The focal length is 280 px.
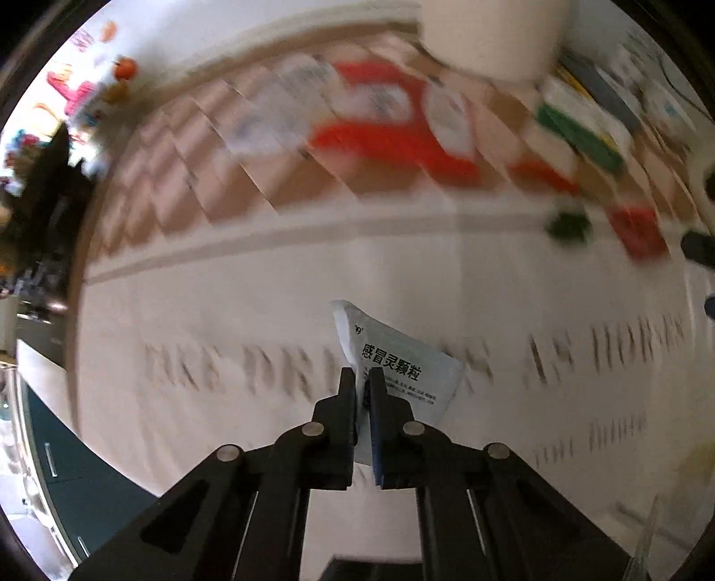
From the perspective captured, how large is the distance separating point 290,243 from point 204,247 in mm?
71

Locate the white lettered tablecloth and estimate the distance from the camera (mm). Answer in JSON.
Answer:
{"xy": [267, 313], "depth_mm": 151}

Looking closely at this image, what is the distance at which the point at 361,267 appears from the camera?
0.149 meters

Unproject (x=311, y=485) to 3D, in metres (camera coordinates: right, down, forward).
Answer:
(-0.014, 0.051, 0.062)

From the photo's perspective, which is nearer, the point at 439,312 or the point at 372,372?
the point at 372,372

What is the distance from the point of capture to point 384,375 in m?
0.111

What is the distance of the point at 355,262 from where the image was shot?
0.492 ft

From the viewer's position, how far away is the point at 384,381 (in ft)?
0.331

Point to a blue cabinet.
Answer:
(67, 469)

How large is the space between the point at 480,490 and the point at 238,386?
0.136 meters

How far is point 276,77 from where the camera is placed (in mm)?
208

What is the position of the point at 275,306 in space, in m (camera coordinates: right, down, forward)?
(-0.049, 0.004, 0.151)

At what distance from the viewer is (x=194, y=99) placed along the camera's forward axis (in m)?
0.234

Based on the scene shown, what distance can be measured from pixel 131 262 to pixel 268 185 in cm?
15.5

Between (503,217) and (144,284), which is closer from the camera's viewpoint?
(503,217)

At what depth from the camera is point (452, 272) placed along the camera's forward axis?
141mm

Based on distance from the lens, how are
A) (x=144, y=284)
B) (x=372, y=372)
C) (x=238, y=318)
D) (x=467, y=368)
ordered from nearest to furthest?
(x=372, y=372) → (x=467, y=368) → (x=238, y=318) → (x=144, y=284)

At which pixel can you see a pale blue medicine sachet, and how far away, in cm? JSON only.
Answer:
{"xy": [402, 366], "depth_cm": 11.2}

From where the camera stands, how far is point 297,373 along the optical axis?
0.461ft

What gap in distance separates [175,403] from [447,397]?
175mm
